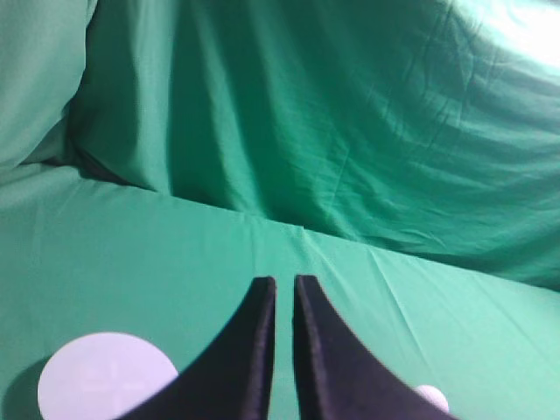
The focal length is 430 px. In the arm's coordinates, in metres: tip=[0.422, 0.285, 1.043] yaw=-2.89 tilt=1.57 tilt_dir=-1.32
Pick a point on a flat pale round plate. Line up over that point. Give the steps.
Flat pale round plate: at (103, 376)
Spot straight below the gripper: below the image
Offset right in the image ≈ -0.081 m
Offset up in the image ≈ 0.189 m
Image right, in the arm's axes = (cos(yaw), sin(yaw)) = (cos(-2.89), sin(-2.89)) = (-0.969, -0.249)
Image up, in the arm's axes = (-sin(yaw), cos(yaw)) = (0.249, -0.969)
Move = offset right × image right + offset up × image up = -0.081 × (-0.969, -0.249) + 0.189 × (0.249, -0.969) = (0.126, -0.163) m
Goal = tip + move = (0.422, 0.285) + (0.126, -0.163) = (0.548, 0.122) m
Distance to move = √(0.126² + (-0.163)²) = 0.206 m
Already lined up (within 0.02 m)? 0.206 ≥ 0.02, so no
